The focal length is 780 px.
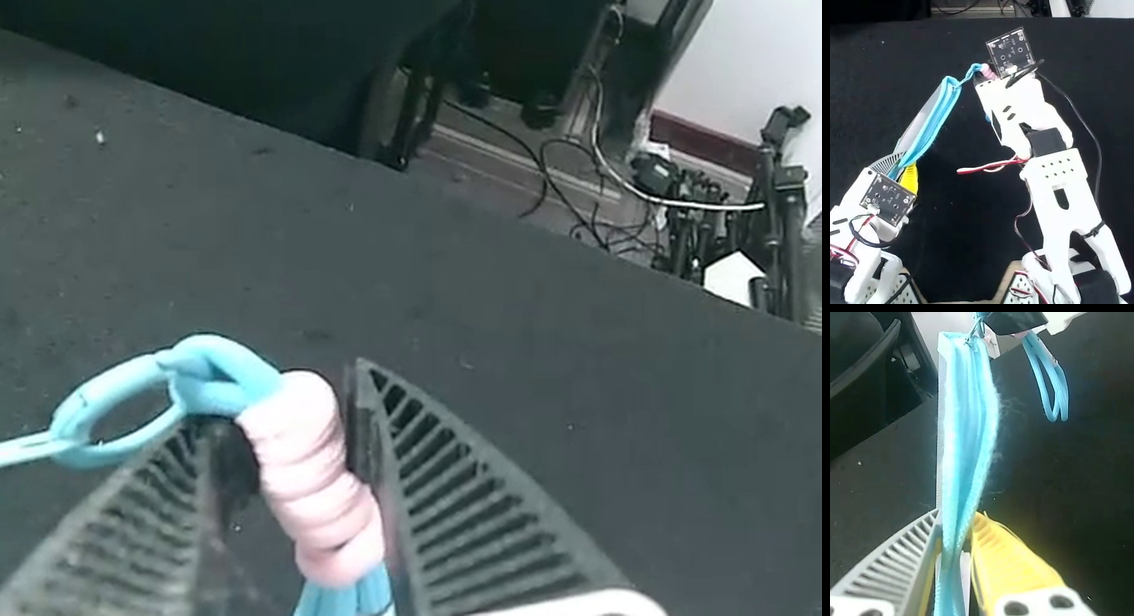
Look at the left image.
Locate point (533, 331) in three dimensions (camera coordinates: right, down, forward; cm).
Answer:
(5.6, 1.0, 35.9)

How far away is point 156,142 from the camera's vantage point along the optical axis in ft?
1.225

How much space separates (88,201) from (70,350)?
78 millimetres

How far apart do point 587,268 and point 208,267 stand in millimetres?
181

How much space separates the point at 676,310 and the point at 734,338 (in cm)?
2.9

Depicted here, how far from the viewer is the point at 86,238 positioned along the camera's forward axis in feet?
1.100

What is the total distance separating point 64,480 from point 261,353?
0.286 feet

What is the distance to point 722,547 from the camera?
321 mm

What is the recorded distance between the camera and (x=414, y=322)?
1.139 feet

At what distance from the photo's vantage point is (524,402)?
0.337 m

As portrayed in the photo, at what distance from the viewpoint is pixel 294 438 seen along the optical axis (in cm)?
11.9

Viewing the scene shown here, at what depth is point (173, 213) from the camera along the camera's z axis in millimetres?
352

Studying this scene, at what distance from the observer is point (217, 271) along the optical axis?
340mm

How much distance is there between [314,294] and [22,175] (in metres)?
0.145

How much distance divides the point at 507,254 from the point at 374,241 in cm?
6.6

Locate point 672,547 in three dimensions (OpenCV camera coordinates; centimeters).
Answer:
(10.1, 9.3, 31.6)

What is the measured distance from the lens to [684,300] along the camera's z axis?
0.389 metres

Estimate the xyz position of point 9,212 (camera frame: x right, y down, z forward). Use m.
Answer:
(-0.176, -0.042, 0.335)
